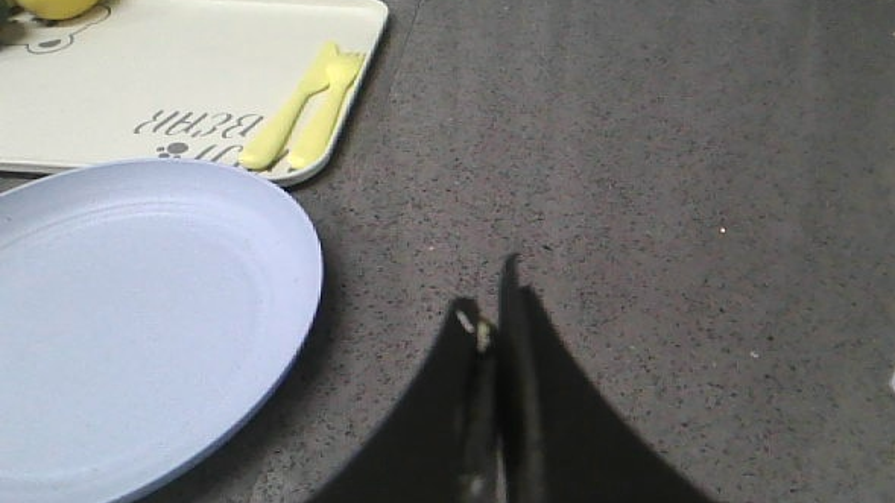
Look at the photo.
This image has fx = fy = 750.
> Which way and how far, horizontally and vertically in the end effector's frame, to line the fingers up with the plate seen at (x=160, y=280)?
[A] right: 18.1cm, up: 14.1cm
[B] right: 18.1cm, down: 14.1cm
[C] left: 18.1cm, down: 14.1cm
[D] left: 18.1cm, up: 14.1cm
C
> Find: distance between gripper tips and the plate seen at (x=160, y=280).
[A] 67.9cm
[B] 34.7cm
B
